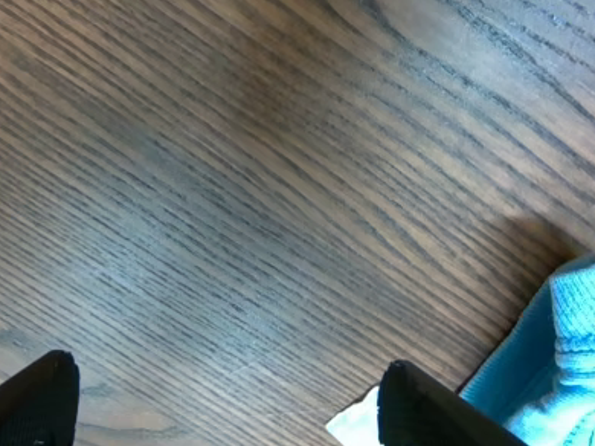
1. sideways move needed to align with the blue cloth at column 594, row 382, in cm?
Right: 9.5 cm
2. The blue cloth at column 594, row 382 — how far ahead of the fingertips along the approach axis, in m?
Around 0.023 m
